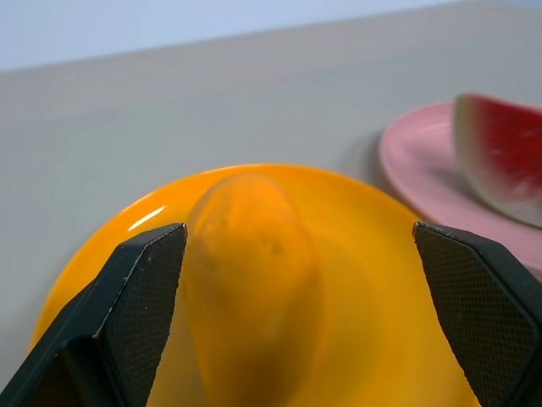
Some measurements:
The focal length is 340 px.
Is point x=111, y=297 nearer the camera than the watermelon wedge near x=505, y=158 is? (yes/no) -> yes
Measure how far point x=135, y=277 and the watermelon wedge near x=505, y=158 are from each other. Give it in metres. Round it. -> 0.22 metres
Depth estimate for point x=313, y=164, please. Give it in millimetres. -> 263 millimetres
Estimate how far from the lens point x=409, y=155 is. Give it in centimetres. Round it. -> 26 centimetres
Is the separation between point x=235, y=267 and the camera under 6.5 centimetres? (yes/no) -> no
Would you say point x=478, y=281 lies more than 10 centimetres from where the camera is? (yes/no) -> no
